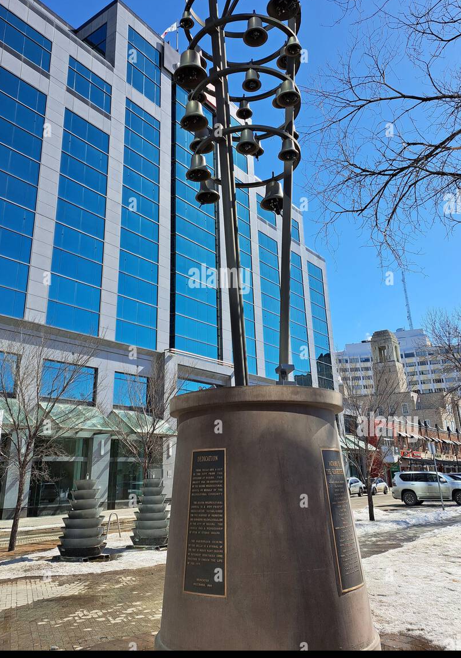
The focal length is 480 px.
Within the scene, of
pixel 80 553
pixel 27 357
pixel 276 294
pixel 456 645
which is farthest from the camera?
pixel 276 294

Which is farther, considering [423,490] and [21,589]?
[423,490]

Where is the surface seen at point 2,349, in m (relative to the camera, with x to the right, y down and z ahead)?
(-10.44, 0.92, 21.78)

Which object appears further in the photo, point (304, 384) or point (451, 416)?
point (451, 416)

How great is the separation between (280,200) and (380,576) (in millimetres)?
7491

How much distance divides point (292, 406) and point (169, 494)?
91.8 feet

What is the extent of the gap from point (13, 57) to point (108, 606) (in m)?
29.4

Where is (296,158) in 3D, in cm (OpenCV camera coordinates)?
(96, -246, 684)

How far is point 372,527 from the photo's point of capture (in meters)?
18.0

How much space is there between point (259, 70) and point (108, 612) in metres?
8.26

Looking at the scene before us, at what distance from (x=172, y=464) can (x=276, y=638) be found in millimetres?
28397

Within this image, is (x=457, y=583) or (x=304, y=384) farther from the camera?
(x=304, y=384)

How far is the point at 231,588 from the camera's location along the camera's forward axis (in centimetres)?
463

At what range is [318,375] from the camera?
2118 inches

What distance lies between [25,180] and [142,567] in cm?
2233

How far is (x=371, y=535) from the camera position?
16034 millimetres

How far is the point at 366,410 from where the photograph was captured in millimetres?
27449

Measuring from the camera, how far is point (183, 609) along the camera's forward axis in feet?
15.9

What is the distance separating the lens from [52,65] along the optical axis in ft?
95.0

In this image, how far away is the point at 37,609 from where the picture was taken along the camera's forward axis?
767 cm

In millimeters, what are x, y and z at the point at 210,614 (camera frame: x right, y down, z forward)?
(-188, 2688, 4654)

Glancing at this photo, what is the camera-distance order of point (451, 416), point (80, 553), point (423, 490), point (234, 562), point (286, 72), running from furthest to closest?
point (451, 416), point (423, 490), point (80, 553), point (286, 72), point (234, 562)

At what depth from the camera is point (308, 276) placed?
5568 cm
